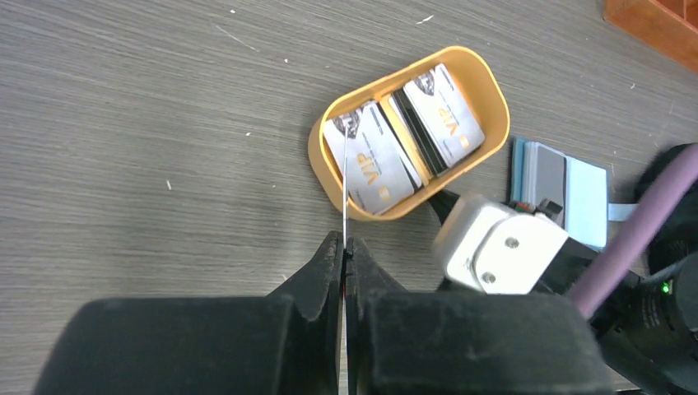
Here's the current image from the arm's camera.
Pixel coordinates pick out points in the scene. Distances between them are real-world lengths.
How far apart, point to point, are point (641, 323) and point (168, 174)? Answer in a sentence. In the real scene, point (641, 323) and point (168, 174) are separated by 29.4 centimetres, point to point.
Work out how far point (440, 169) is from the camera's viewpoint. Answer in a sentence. The range from the camera to point (440, 169) is 32.5 centimetres.
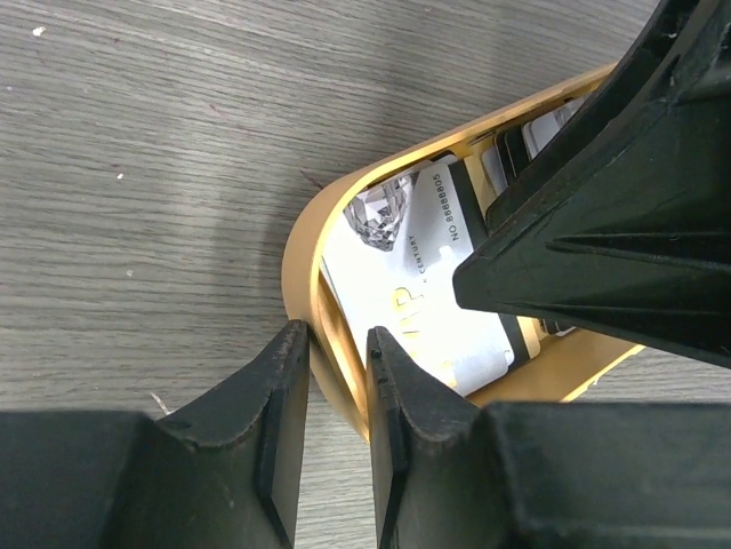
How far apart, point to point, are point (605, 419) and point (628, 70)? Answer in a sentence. In the real scene, point (605, 419) and point (628, 70) are separated by 13.6 centimetres, point to point.
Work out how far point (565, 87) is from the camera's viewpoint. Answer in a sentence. The range from the camera to point (565, 87) is 17.4 centimetres.
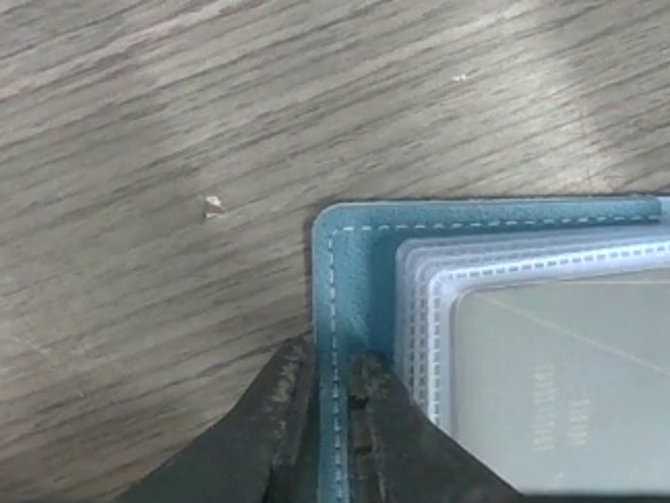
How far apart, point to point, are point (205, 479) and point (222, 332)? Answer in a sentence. In the real scene, point (205, 479) and point (222, 332) are separated by 6.6 centimetres, point to point.
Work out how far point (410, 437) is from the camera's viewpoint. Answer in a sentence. The range from the camera to point (410, 437) is 9.8 centimetres.
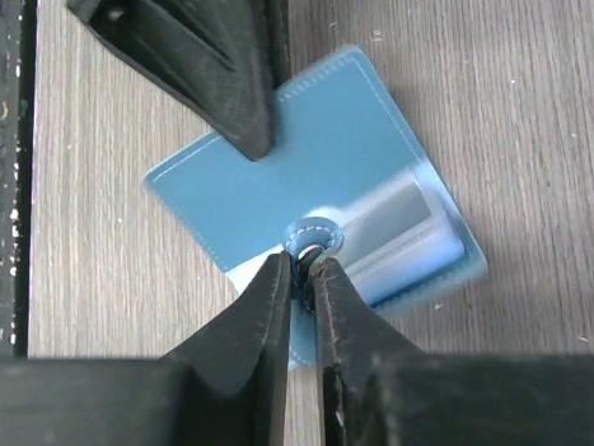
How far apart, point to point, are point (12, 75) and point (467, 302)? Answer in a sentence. In the real scene, point (12, 75) and point (467, 302) are separated by 27.6 centimetres, point to point.
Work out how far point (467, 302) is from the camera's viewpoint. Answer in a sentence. The range from the camera to point (467, 302) is 22.5 centimetres.
